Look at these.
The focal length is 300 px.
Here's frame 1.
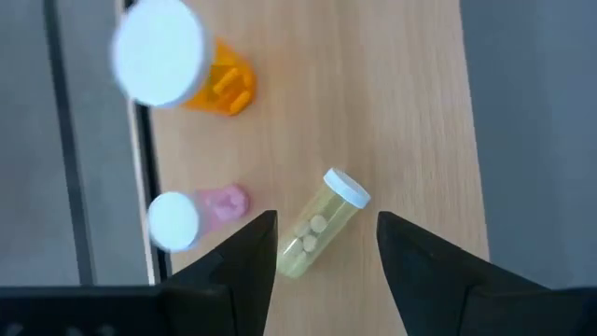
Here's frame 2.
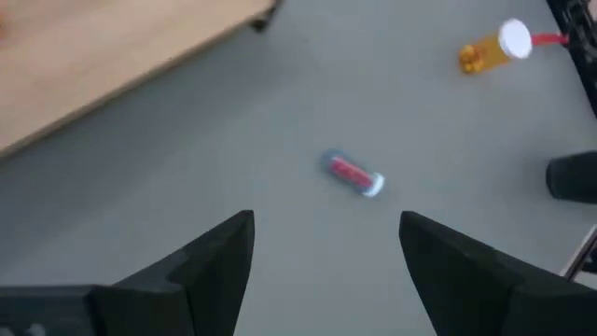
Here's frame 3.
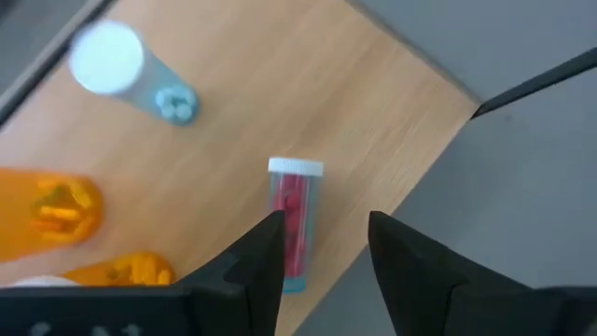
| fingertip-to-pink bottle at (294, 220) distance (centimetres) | 3.5 |
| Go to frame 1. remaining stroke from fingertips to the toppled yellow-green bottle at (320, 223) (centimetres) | 6.3 |
